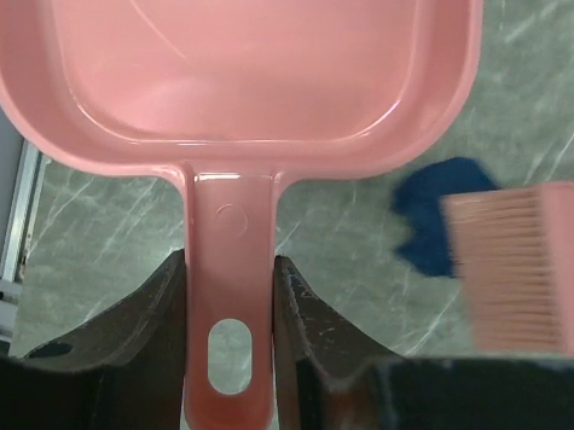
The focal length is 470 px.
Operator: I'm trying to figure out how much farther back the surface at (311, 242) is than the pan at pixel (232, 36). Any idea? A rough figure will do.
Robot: 21 cm
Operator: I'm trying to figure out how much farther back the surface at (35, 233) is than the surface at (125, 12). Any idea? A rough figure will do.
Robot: 21 cm
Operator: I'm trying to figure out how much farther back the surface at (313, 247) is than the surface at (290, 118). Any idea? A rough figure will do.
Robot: 20 cm
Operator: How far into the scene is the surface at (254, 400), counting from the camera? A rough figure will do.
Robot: 14 cm
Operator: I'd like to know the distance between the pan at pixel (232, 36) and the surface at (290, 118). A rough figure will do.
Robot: 3 cm
